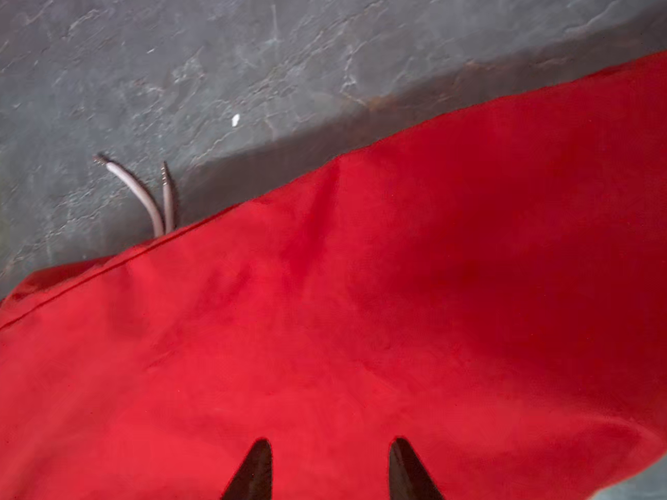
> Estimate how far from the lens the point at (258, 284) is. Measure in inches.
6.9
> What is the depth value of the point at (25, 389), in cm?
20.3
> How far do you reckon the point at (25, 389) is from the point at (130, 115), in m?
0.191
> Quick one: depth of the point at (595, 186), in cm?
13.5
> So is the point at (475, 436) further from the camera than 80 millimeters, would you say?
Yes
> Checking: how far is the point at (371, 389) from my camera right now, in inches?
6.2
